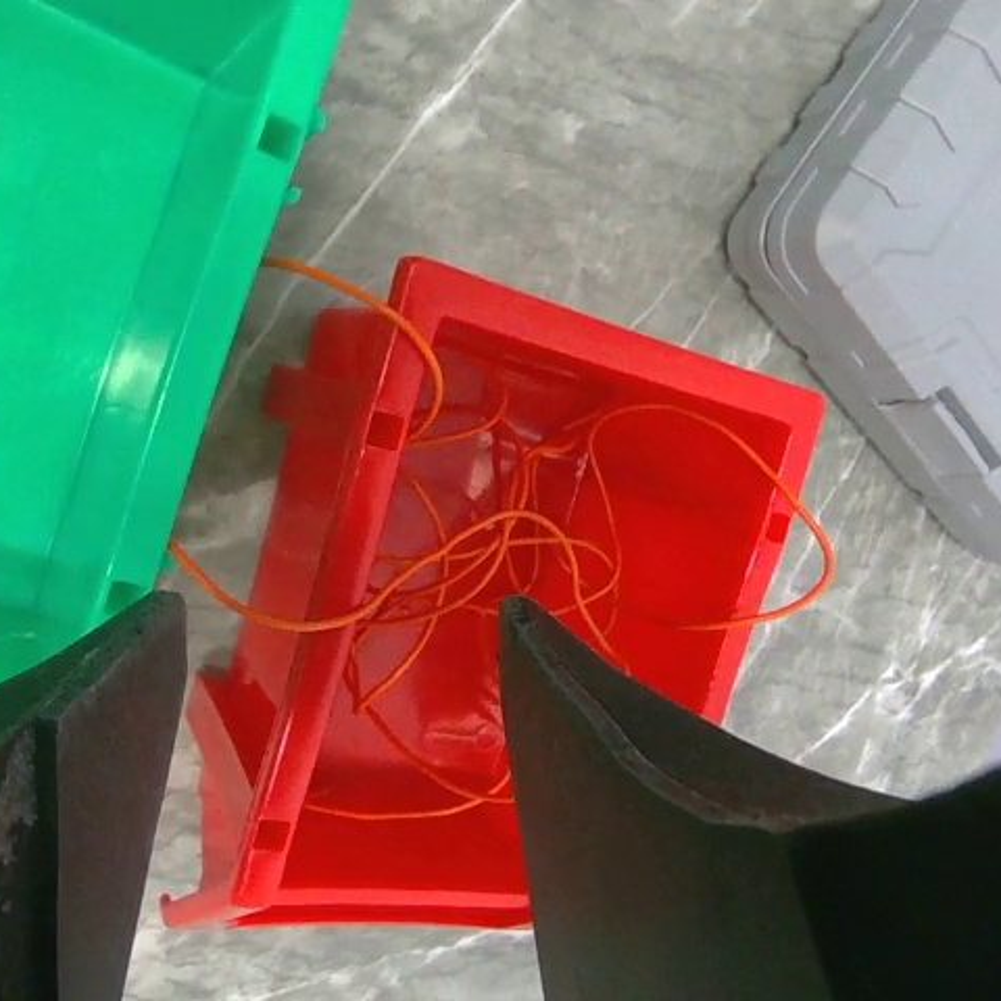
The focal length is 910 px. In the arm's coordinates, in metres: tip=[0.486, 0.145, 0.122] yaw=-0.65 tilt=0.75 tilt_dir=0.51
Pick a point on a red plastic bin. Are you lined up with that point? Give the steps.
Red plastic bin: at (572, 365)
Going straight down, the gripper lands at: (211, 492)
Offset right in the picture ≈ 0.071 m
Offset up in the picture ≈ 0.037 m
Picture right, in the arm's axes = (cos(yaw), sin(yaw)) = (cos(-0.65), sin(-0.65)) = (0.796, -0.605)
Picture up, in the arm's axes = (-sin(yaw), cos(yaw)) = (0.605, 0.796)
Move = offset right × picture right + offset up × picture up = 0.071 × (0.796, -0.605) + 0.037 × (0.605, 0.796) = (0.079, -0.014) m
New position = tip + move = (0.486, 0.145) + (0.079, -0.014) = (0.565, 0.131) m
Distance to move = √(0.079² + (-0.014)²) = 0.080 m
Lined up (within 0.02 m)? 0.080 ≥ 0.02, so no
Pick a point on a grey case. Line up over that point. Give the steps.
Grey case: at (960, 249)
Going straight down, the gripper lands at: (211, 492)
Offset right in the picture ≈ 0.221 m
Offset up in the picture ≈ 0.069 m
Picture right, in the arm's axes = (cos(yaw), sin(yaw)) = (cos(-0.65), sin(-0.65)) = (0.796, -0.605)
Picture up, in the arm's axes = (-sin(yaw), cos(yaw)) = (0.605, 0.796)
Move = offset right × picture right + offset up × picture up = 0.221 × (0.796, -0.605) + 0.069 × (0.605, 0.796) = (0.218, -0.079) m
New position = tip + move = (0.486, 0.145) + (0.218, -0.079) = (0.704, 0.066) m
Distance to move = √(0.218² + (-0.079)²) = 0.232 m
Lined up to begin with (within 0.02 m)? 0.232 ≥ 0.02, so no
